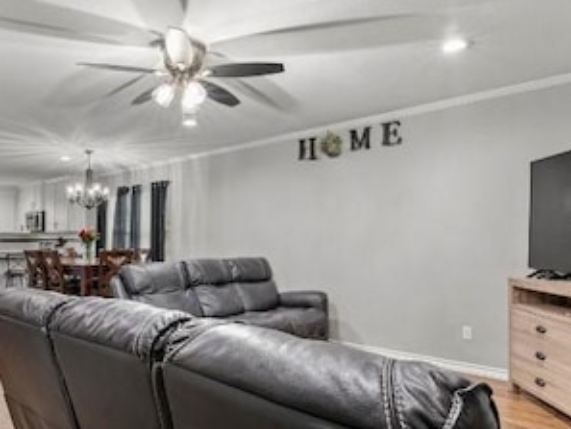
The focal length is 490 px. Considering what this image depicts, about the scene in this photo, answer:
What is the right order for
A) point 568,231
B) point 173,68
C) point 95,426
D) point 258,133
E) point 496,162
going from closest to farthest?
point 95,426 → point 173,68 → point 568,231 → point 496,162 → point 258,133

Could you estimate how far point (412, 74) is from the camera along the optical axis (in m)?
3.95

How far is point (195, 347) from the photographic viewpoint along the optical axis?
1.05m

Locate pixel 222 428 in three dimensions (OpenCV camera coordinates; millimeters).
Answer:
(-130, 429, 940)

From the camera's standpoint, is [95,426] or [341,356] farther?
[95,426]

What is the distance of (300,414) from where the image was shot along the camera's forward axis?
0.80 metres

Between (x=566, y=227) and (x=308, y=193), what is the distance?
8.74 ft

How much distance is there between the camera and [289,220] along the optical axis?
19.2 feet

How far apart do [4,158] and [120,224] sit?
2093 millimetres

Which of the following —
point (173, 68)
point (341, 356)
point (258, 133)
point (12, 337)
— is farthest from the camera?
point (258, 133)

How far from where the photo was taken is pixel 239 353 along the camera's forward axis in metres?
0.96

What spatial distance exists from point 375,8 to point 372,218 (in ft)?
8.69

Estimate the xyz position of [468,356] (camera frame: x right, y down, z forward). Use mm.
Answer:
(1584, 1281, 4476)

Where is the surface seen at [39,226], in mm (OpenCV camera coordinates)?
(-5544, 270, 10405)

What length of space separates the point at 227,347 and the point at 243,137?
5134 millimetres

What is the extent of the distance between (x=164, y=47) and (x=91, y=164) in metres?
5.60

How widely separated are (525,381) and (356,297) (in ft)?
6.12

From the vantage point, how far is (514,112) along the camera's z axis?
438 centimetres

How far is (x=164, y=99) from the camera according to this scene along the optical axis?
2915 millimetres

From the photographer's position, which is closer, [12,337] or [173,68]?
[12,337]

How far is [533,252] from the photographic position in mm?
4015

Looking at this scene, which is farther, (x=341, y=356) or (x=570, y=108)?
(x=570, y=108)

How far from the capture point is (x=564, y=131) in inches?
163
